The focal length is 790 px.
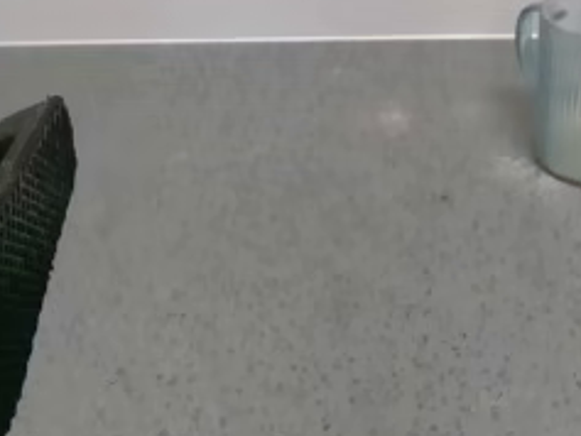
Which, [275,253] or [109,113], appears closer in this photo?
[275,253]

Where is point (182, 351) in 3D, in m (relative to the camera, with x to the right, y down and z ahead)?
(-0.057, 0.070, 0.425)

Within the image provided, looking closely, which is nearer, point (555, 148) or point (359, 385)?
point (359, 385)

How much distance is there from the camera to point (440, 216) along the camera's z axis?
19.63 inches

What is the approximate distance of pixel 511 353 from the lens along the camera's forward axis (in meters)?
0.406

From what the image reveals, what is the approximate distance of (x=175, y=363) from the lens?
419 millimetres

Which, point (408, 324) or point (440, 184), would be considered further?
point (440, 184)

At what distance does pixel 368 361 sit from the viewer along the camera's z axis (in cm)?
41.1

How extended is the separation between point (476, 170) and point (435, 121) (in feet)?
0.227

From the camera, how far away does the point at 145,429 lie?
38.8 centimetres

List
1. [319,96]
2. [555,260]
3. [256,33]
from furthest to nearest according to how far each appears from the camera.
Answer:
[256,33] > [319,96] > [555,260]

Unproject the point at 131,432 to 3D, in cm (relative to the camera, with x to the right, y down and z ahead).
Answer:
(-7.6, 10.2, 38.7)

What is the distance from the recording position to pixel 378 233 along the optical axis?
0.490 meters

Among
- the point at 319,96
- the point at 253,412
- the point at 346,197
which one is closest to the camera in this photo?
the point at 253,412

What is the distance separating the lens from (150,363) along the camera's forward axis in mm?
421

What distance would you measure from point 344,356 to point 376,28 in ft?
1.248

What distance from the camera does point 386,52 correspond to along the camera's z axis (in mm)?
684

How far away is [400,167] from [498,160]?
0.223 feet

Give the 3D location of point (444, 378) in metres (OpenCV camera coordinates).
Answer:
(0.077, 0.079, 0.398)

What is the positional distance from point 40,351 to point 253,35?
0.390m

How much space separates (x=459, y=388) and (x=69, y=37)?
1.737 feet

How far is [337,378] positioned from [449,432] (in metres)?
0.062

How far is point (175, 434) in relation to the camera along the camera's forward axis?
38.4cm
